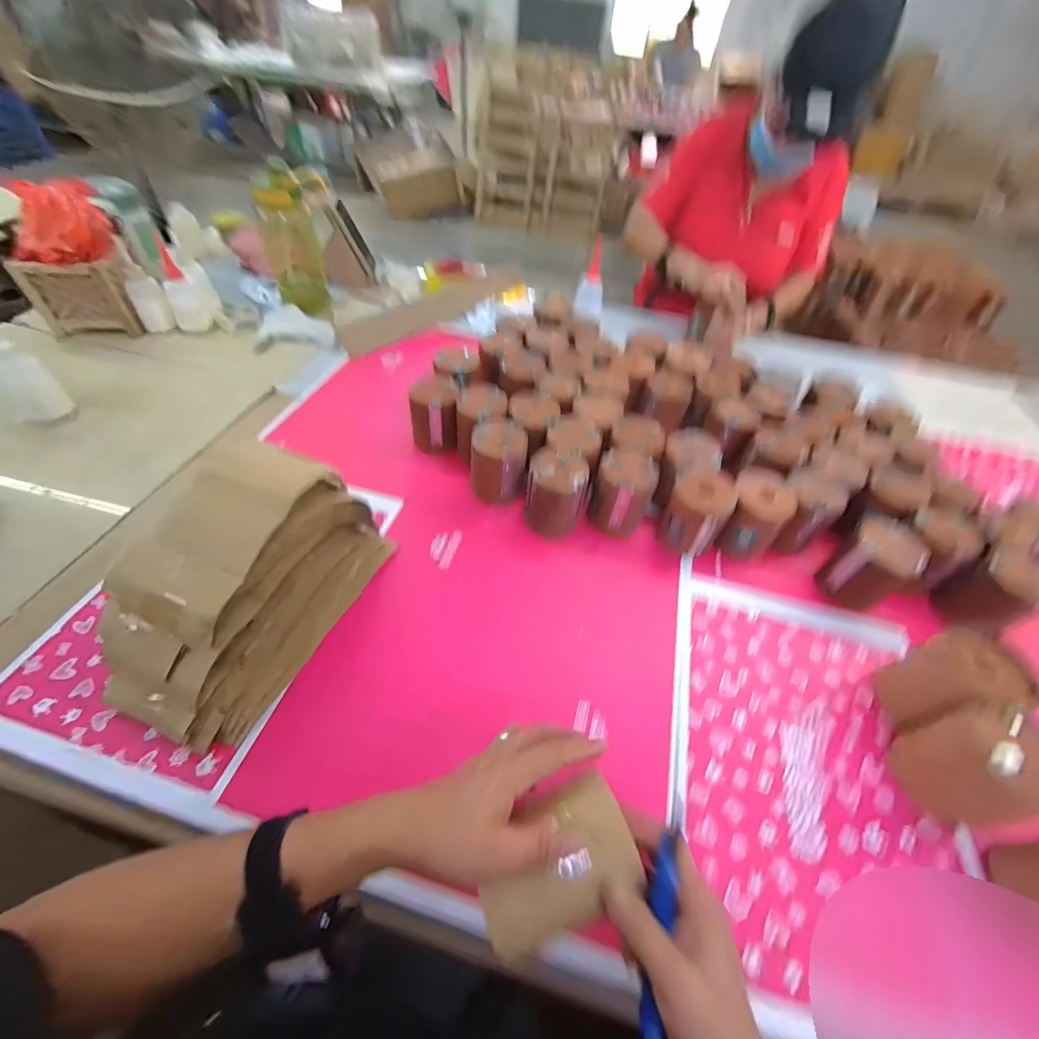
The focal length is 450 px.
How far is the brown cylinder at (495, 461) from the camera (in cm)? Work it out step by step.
Edges: (500, 419), (496, 505)
Real span ≈ 12.9 cm
Span in the image = √((500 − 496)² + (505 − 419)²) = 86 px
Distance = focal length × real span / span in the image = 450 × 12.9 / 86 = 67.5 cm
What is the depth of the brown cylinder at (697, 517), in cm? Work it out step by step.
Edges: (720, 469), (678, 554)
Real span ≈ 13.2 cm
Span in the image = √((720 − 678)² + (554 − 469)²) = 95 px
Distance = focal length × real span / span in the image = 450 × 13.2 / 95 = 62.5 cm
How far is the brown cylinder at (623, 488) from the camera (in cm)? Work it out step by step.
Edges: (635, 451), (612, 536)
Real span ≈ 12.7 cm
Span in the image = √((635 − 612)² + (536 − 451)²) = 88 px
Distance = focal length × real span / span in the image = 450 × 12.7 / 88 = 64.9 cm
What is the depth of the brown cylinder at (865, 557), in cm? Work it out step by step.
Edges: (907, 527), (833, 605)
Real span ≈ 14.1 cm
Span in the image = √((907 − 833)² + (605 − 527)²) = 108 px
Distance = focal length × real span / span in the image = 450 × 14.1 / 108 = 58.8 cm
